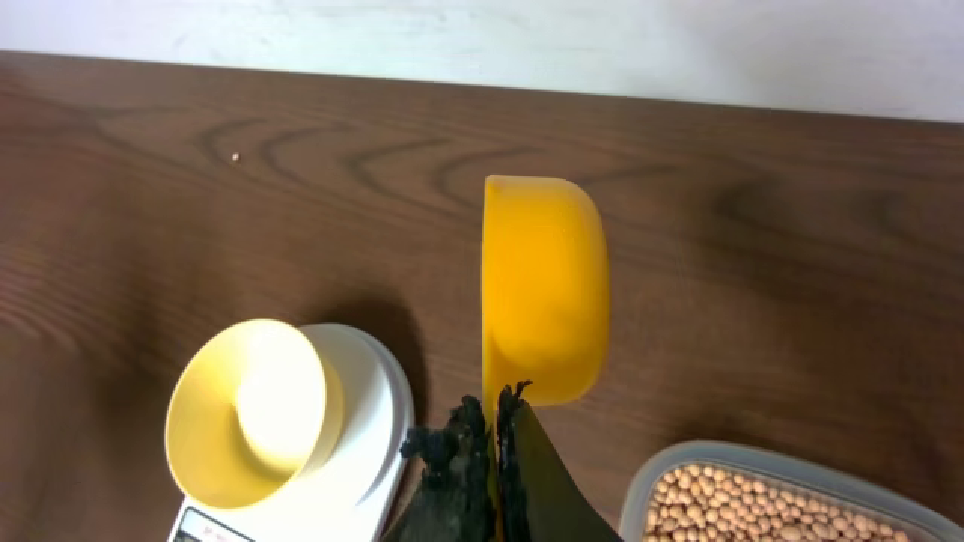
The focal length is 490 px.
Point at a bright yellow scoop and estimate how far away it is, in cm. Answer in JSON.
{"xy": [544, 241], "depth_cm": 10.6}
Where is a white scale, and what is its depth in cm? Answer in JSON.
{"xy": [329, 506], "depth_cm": 32.1}
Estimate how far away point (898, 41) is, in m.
0.320
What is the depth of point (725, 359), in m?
0.331
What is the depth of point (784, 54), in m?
0.351
